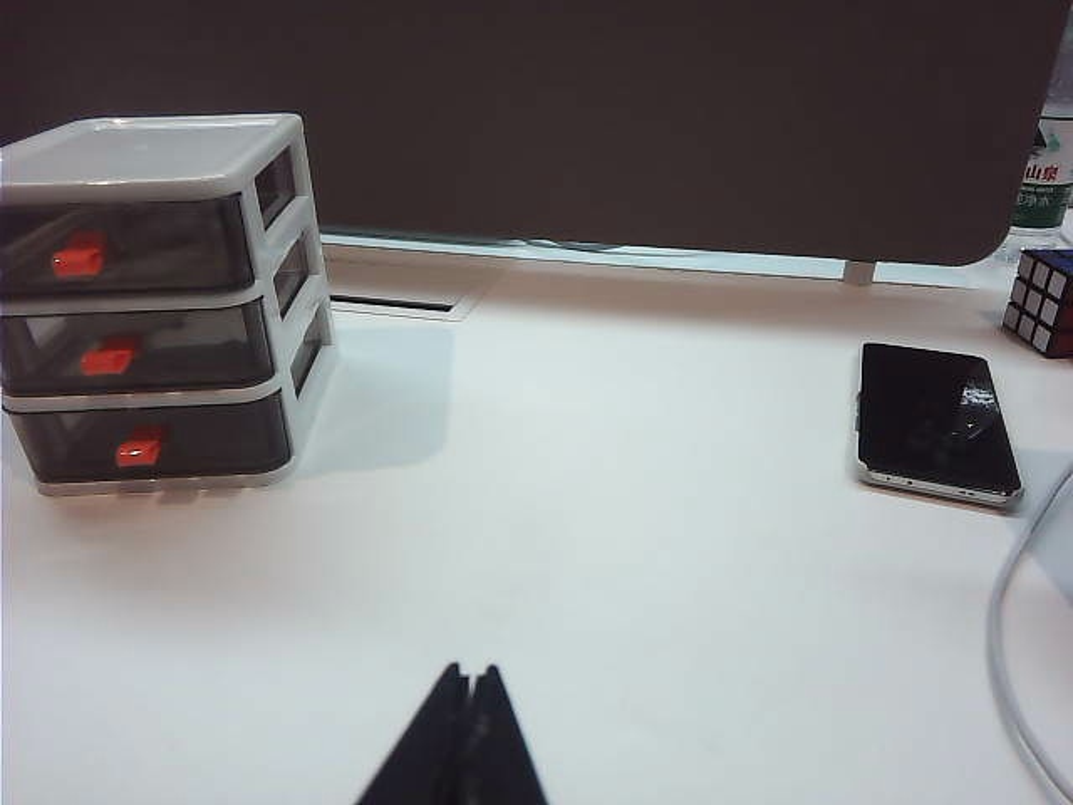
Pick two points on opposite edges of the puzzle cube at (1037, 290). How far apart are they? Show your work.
Actual size ≈ 6.9 cm
Endpoints: (1037, 249), (1037, 351)
Size in pixels = 351 − 249 = 102 px
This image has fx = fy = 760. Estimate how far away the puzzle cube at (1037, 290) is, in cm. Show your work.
Distance = focal length × actual size ÷ size in pixels = 760 × 6.9 ÷ 102 = 51.4 cm
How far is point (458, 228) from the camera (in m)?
0.691
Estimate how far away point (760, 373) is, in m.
0.497
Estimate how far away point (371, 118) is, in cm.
66.1
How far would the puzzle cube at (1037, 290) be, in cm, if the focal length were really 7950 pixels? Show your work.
Distance = focal length × actual size ÷ size in pixels = 7950 × 6.9 ÷ 102 = 537.8 cm
